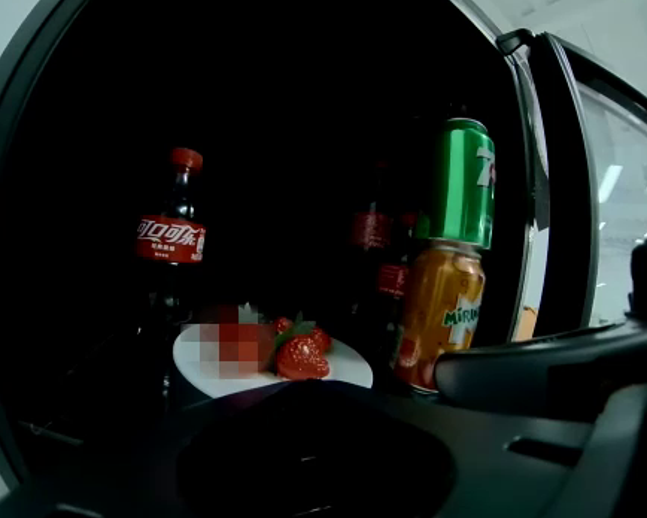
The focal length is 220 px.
The cola bottle seen at (x=172, y=254) nearer to the lens than the point at (x=394, y=308)?
Answer: yes
dist the green can seen at (x=465, y=181) to the cola bottle seen at (x=172, y=254), in centimetres?
Answer: 22.5 centimetres
Where along the depth axis is the green can seen at (x=465, y=181), counting from the camera, in centimetres?
Answer: 15.5 centimetres
I'd like the distance from the camera to the orange can seen at (x=439, y=315). Answer in centimetres.
Answer: 15.3 centimetres
Is the gap between the camera and the point at (x=412, y=263) smaller than 9 centimetres?
Answer: no
